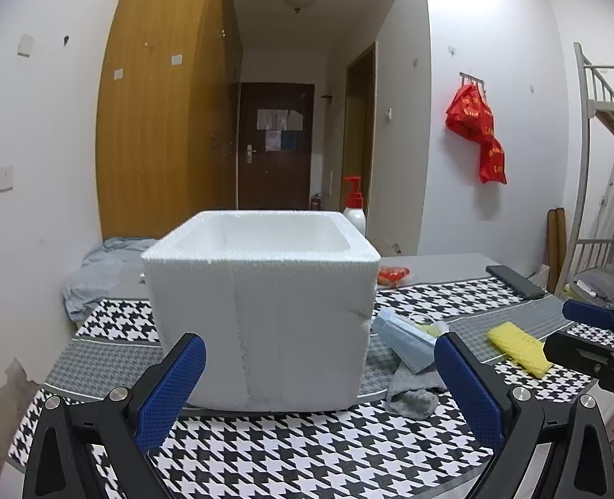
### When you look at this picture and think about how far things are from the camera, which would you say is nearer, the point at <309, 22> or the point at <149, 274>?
The point at <149, 274>

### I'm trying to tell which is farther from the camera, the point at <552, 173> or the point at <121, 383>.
The point at <552, 173>

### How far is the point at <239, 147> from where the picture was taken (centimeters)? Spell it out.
Three hundred sixty-five centimetres

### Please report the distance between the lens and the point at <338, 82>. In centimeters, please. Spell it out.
Two hundred eighty-eight centimetres

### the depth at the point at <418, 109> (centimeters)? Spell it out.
One hundred forty centimetres

